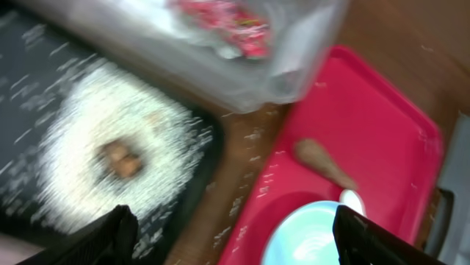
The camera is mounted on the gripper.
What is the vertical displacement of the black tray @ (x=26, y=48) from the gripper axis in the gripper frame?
0.044 m up
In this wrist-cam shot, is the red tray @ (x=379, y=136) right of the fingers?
yes
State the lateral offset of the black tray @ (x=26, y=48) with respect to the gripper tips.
0.208 m left
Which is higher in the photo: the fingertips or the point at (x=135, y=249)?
the fingertips
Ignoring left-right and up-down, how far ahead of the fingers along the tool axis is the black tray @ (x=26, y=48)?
0.178 m
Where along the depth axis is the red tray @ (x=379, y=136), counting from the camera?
0.391 m
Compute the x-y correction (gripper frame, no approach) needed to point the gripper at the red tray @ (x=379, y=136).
0.238 m right, 0.105 m down
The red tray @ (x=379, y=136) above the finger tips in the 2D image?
yes
